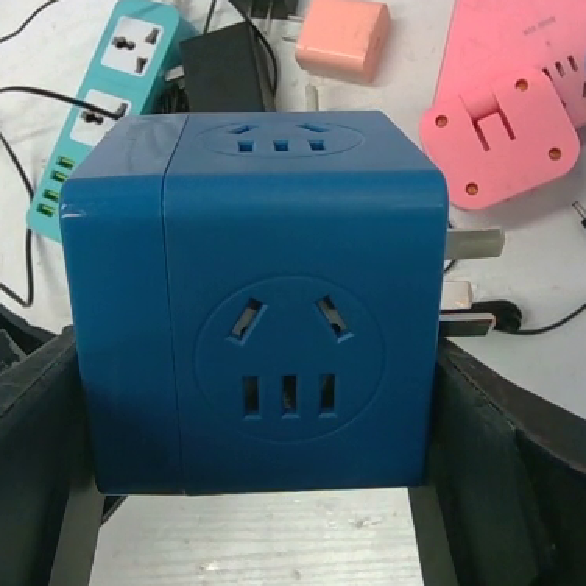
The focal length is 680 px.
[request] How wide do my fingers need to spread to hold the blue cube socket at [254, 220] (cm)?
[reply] The blue cube socket at [254, 220] is approximately 5.7 centimeters in width.
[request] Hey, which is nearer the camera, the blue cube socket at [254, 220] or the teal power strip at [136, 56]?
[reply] Of the blue cube socket at [254, 220] and the teal power strip at [136, 56], the one in front from the camera's view is the blue cube socket.
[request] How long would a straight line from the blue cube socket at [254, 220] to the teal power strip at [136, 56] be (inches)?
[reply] Going straight from the blue cube socket at [254, 220] to the teal power strip at [136, 56] covers 13.4 inches.
